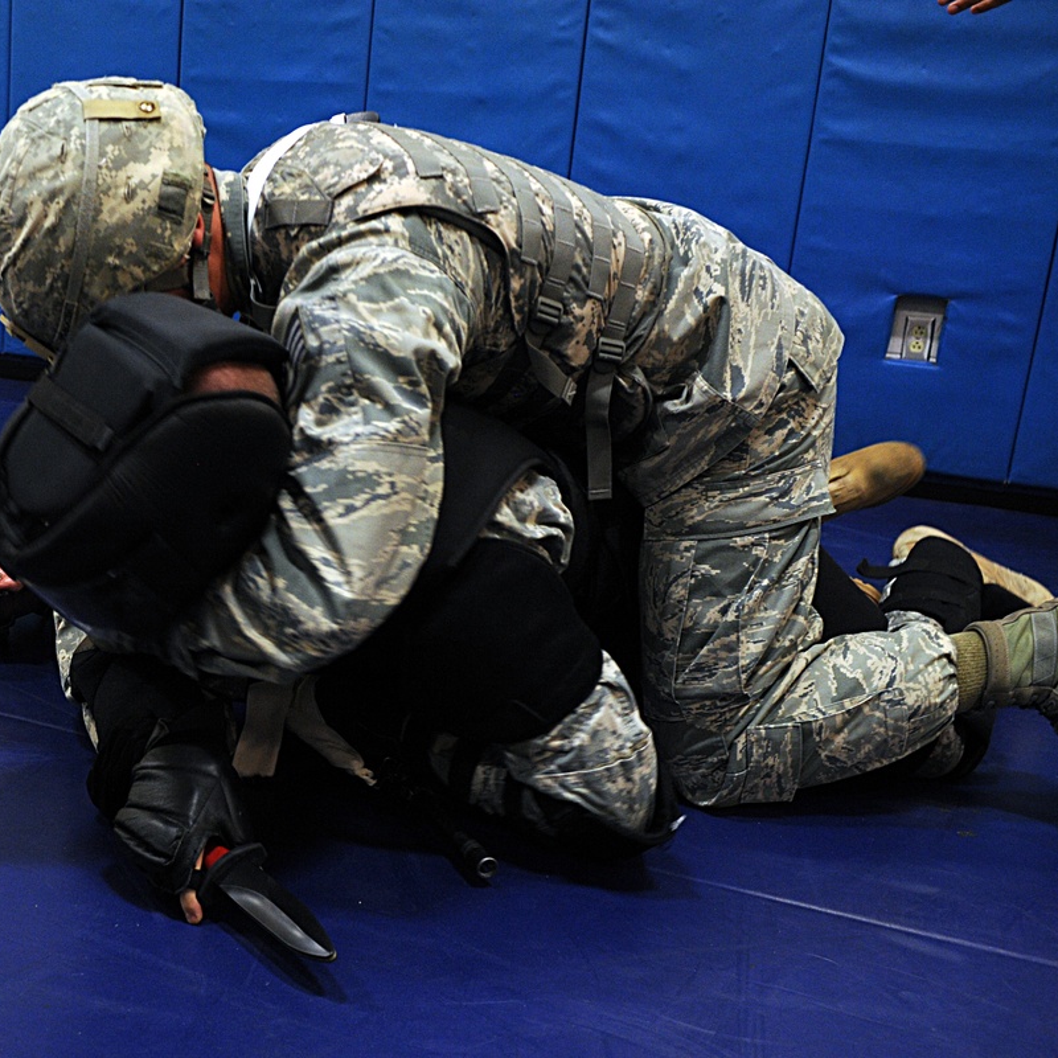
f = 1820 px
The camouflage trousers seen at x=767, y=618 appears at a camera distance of 6 feet.
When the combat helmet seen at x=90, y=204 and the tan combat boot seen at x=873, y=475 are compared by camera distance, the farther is the tan combat boot.
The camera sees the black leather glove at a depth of 5 feet.
